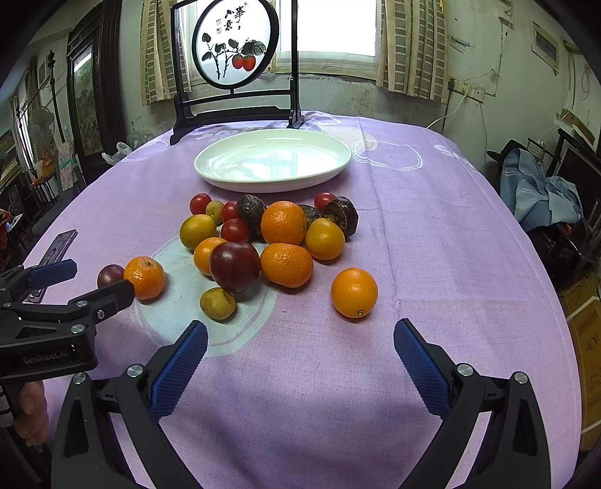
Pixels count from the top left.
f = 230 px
Question: Set the gripper width for the dark fruit near 234,263: how wide is it?
[A] 4.0 centimeters
[B] 12.9 centimeters
[C] 7.2 centimeters
Answer: A

Question: will need to grip the orange near 353,291, how wide is it
[A] 5.3 centimeters
[B] 7.7 centimeters
[C] 2.5 centimeters
[D] 3.7 centimeters
Answer: D

Question: Which is the more faraway one, the dark fruit near 234,263 or the white oval plate near 263,160?
[A] the dark fruit
[B] the white oval plate
Answer: B

Question: From the camera, how far is the orange near 353,291?
[A] 9.7 centimeters
[B] 16.4 centimeters
Answer: B

